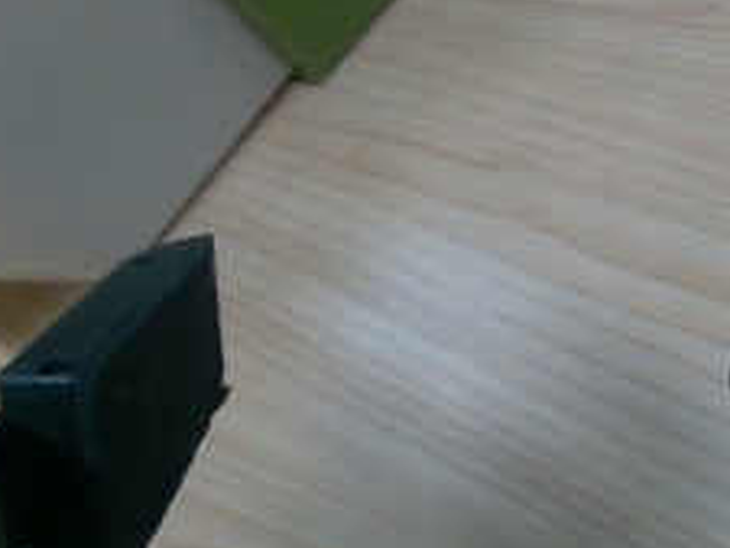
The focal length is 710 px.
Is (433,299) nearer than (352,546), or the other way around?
(352,546)

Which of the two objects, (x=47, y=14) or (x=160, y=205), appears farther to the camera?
(x=160, y=205)

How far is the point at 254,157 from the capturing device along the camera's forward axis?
222 millimetres

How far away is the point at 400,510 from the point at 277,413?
38 millimetres

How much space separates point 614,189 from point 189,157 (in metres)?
0.121

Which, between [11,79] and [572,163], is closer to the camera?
[11,79]

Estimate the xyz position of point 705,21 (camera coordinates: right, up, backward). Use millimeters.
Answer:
(113, 84, -224)

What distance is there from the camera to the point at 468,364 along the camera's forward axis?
0.562 ft

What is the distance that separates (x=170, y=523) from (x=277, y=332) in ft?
0.168

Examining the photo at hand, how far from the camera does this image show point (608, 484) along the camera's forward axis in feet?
0.494

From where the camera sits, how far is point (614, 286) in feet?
0.578

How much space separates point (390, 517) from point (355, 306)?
0.055m

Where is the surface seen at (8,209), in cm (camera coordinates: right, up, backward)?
(-7.8, 1.4, -15.9)

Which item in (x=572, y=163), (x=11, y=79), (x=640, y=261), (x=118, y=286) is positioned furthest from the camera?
(x=572, y=163)

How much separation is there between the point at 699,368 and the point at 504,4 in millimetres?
147

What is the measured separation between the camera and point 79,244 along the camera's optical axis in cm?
18.2

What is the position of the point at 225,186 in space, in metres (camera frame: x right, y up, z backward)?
(-0.042, 0.027, -0.217)

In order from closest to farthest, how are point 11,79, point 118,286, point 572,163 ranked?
point 118,286
point 11,79
point 572,163

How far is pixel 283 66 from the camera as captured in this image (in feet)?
0.738

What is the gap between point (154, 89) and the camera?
0.600 feet

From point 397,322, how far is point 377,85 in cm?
8.9

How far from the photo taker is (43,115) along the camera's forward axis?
157mm

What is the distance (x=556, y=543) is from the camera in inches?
5.75
